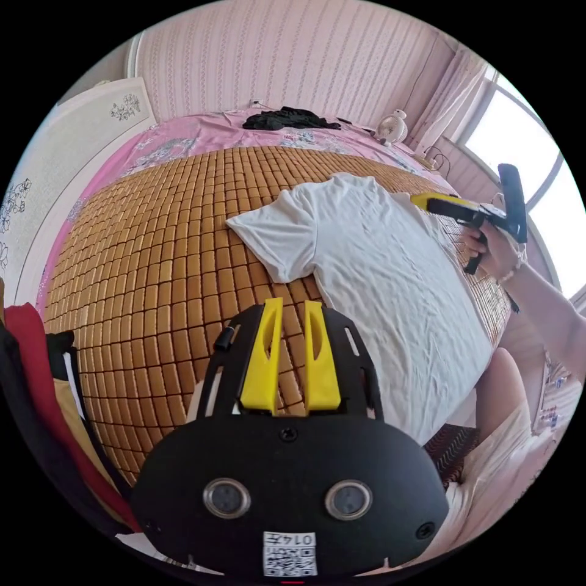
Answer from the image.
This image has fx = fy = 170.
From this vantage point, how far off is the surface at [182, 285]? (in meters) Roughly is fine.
0.25 m from the camera.

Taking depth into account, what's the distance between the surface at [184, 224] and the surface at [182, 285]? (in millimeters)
Around 150 mm.

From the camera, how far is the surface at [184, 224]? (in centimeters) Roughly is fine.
About 30 cm.

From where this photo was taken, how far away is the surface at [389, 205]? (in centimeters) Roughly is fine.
Maybe 46 cm.

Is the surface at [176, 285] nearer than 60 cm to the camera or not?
Yes.

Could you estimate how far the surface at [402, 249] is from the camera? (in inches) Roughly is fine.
Close to 15 in.

